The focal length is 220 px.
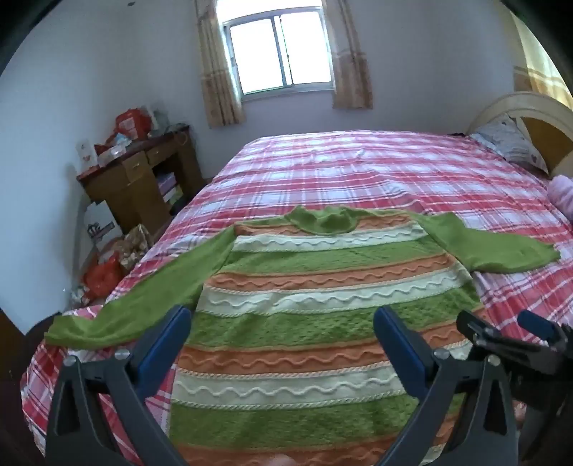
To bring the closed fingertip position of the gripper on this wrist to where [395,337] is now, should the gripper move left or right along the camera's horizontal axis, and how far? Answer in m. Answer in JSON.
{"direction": "right", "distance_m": 0.052}

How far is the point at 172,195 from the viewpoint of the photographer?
1.862 meters

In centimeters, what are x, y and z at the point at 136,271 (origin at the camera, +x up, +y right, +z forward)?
(-5.8, -30.9, 39.7)

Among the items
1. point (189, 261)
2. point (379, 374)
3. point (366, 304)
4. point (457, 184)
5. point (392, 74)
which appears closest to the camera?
point (379, 374)

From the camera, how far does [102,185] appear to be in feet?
4.017

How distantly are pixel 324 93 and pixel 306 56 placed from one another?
46.6 centimetres

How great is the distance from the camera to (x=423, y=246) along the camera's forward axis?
321 millimetres

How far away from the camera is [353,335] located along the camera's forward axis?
0.749 ft

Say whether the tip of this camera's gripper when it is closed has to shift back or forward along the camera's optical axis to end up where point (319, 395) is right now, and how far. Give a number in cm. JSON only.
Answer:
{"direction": "forward", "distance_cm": 5.1}

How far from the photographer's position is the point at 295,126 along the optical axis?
1971 mm

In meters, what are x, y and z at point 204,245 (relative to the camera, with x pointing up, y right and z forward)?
(-0.002, -0.144, 0.400)

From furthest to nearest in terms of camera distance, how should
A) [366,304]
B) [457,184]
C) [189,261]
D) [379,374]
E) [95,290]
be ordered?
[95,290] > [457,184] > [189,261] > [366,304] > [379,374]

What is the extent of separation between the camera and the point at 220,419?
17.2 cm

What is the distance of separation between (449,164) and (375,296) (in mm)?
746

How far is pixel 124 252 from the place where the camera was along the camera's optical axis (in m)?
1.271

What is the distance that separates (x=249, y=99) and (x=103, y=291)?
84.19 inches

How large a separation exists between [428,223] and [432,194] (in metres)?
0.186

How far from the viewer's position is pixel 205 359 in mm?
226

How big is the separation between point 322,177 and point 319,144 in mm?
467

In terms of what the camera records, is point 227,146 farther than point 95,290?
Yes

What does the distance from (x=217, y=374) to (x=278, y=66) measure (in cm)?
241.0

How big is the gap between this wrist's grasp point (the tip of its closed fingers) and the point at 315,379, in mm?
131

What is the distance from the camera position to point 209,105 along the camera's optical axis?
1.780 meters

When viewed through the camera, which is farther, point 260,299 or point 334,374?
point 260,299

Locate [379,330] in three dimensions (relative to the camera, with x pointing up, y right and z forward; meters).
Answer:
(-0.044, 0.051, 0.098)

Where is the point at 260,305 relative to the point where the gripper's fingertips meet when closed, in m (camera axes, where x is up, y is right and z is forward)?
(-0.046, -0.025, 0.149)

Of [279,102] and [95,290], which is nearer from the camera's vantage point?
[95,290]
